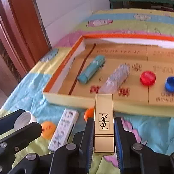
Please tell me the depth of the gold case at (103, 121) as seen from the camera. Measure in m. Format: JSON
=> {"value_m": 0.111}
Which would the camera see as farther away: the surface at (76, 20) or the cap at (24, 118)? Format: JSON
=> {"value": "surface at (76, 20)"}
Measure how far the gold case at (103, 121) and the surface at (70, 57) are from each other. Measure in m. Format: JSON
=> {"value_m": 0.237}
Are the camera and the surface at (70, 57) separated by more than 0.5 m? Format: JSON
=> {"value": false}
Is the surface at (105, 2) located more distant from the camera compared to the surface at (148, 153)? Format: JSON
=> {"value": true}
